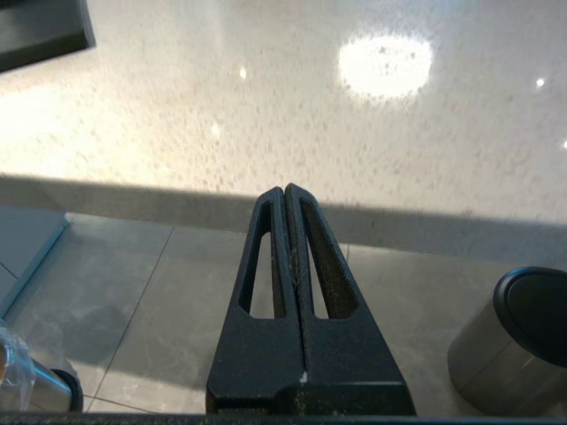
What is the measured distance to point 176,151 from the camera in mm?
269

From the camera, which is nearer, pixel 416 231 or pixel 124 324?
pixel 416 231

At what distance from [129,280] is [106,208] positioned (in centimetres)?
95.9

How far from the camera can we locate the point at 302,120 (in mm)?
279

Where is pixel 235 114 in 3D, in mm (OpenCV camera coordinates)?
(-37, -75, 290)

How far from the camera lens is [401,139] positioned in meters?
0.26

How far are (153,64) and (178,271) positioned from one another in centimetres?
87.5

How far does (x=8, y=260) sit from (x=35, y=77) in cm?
87.8

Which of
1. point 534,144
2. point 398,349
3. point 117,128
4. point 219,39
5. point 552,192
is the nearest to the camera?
point 552,192

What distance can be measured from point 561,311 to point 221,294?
78.2 centimetres

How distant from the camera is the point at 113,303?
1.09m

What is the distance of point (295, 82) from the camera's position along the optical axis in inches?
12.34

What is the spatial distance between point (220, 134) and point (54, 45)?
252 mm

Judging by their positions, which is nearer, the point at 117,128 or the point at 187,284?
the point at 117,128

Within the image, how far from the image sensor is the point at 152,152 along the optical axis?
270 millimetres

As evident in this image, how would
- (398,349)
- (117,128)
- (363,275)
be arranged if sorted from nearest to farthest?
(117,128), (398,349), (363,275)

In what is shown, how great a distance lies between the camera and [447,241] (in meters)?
0.23

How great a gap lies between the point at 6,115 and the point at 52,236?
3.306ft

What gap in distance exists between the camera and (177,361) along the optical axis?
0.97 m

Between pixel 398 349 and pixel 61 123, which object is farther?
pixel 398 349

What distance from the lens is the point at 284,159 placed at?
0.824 feet

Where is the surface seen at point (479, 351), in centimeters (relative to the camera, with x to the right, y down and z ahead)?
(40.5, 29.0, 81.3)

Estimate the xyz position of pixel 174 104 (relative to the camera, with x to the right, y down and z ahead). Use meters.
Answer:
(-0.091, -0.089, 0.308)
